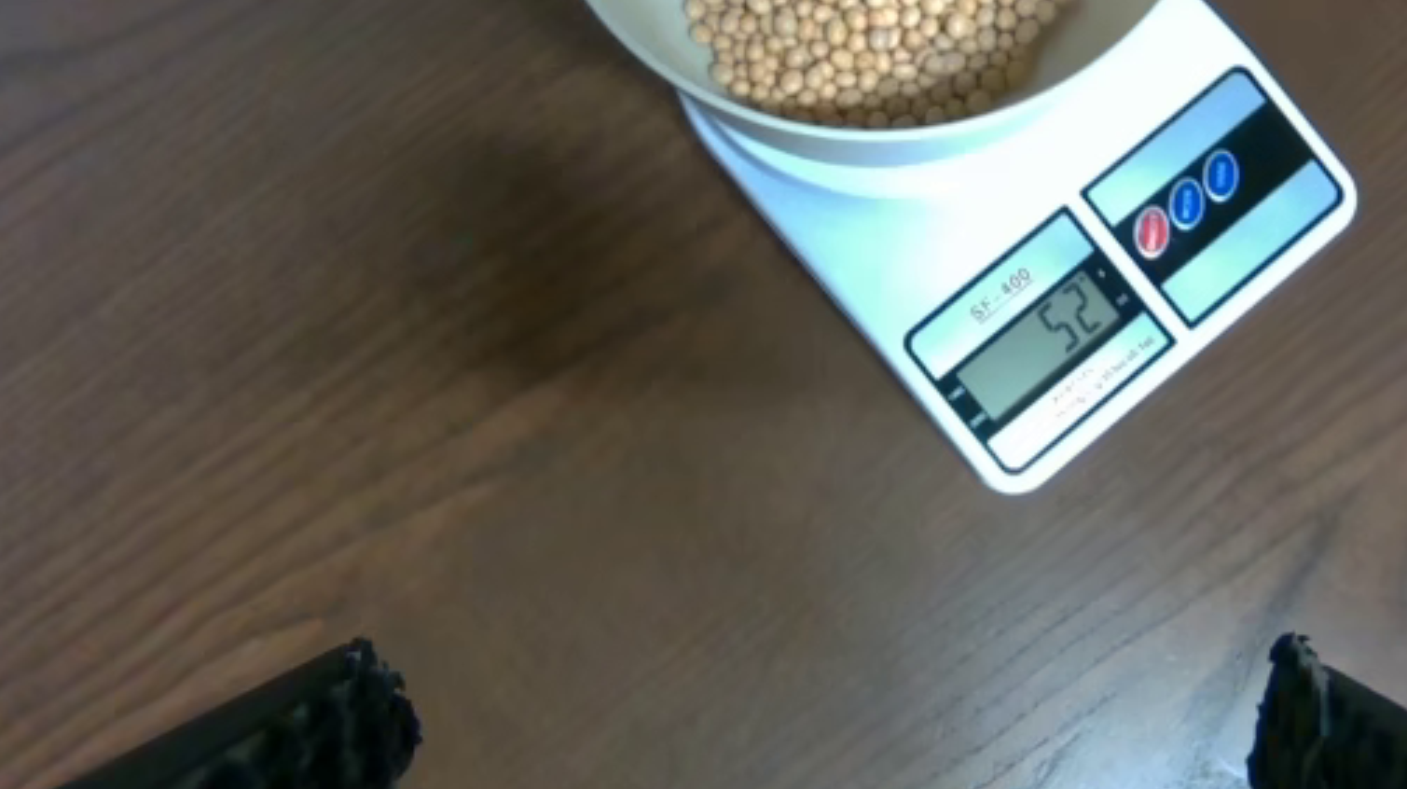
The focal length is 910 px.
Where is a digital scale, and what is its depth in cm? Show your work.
Location: (1039, 264)
Edge pixels: (843, 307), (1205, 4)
Span in pixels = sqrt((1205 - 843)**2 + (307 - 4)**2) = 472 px
True span ~ 15.5 cm
Distance = focal length * true span / span in pixels = 910 * 15.5 / 472 = 29.9 cm
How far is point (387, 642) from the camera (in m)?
0.296
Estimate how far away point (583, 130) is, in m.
0.318
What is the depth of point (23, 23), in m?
0.331
